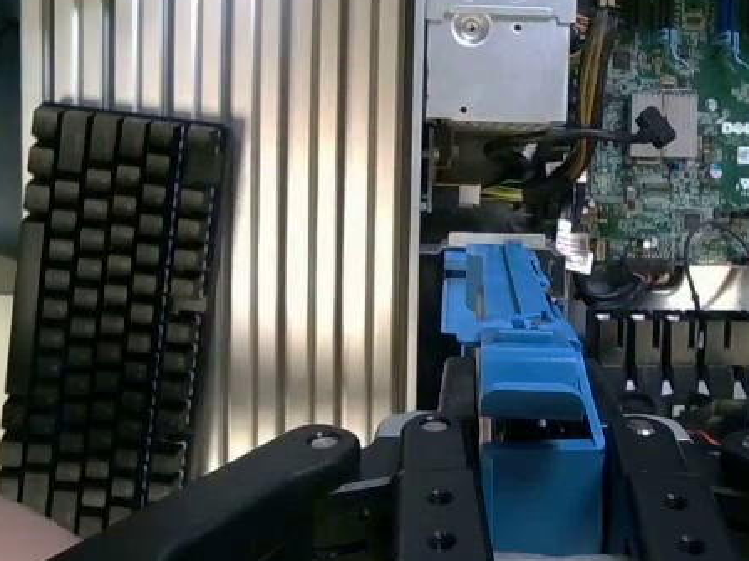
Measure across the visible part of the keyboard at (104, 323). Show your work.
Physical span ≈ 12.1 cm
Endpoints: (13, 313), (203, 334)
Apparent span = √((203 − 13)² + (334 − 313)²) = 191 px
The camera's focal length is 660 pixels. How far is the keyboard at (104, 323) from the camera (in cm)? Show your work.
Depth = focal length × physical span / apparent span = 660 × 12.1 / 191 = 41.8 cm
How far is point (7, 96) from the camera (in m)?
0.481
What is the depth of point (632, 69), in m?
0.438
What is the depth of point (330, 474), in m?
0.096
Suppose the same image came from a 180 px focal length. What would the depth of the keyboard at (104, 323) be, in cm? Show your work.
Depth = focal length × physical span / apparent span = 180 × 12.1 / 191 = 11.4 cm
